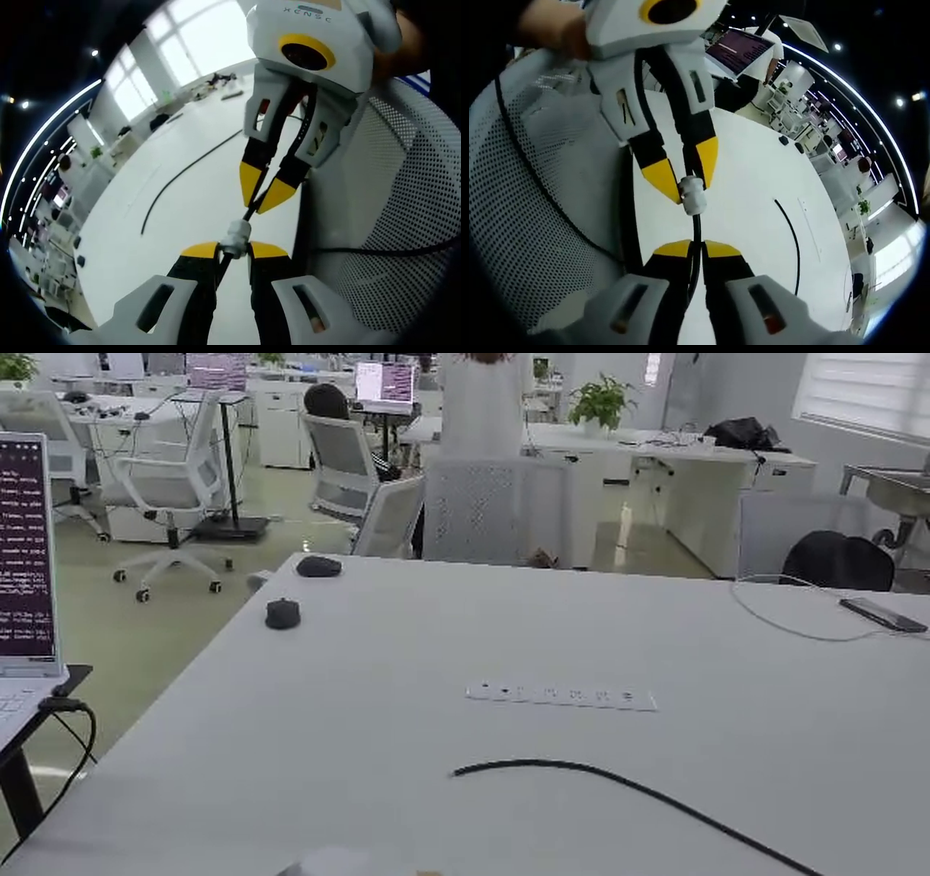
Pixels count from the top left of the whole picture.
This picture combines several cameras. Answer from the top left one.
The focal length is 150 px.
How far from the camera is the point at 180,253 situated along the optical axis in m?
0.279

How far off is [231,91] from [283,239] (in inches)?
44.98

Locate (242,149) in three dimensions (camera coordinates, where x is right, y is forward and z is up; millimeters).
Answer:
(28, 459, 74)

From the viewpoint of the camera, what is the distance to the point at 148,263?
283 mm

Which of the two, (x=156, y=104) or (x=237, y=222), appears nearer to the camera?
(x=237, y=222)

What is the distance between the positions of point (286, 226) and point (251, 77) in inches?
64.13

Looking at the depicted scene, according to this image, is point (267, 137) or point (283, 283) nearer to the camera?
point (283, 283)

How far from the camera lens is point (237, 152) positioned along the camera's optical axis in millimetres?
458

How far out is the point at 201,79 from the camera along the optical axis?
217.1cm

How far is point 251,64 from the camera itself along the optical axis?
1.823 metres

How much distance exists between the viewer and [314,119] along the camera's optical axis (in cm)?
9.2

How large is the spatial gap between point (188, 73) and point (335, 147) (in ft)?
9.208

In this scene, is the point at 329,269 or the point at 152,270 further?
the point at 152,270

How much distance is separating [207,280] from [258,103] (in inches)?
4.88

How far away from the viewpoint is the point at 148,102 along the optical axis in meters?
2.768

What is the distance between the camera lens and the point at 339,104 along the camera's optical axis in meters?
0.078

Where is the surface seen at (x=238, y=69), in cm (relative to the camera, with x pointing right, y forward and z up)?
(8.7, 192.7, 158.5)
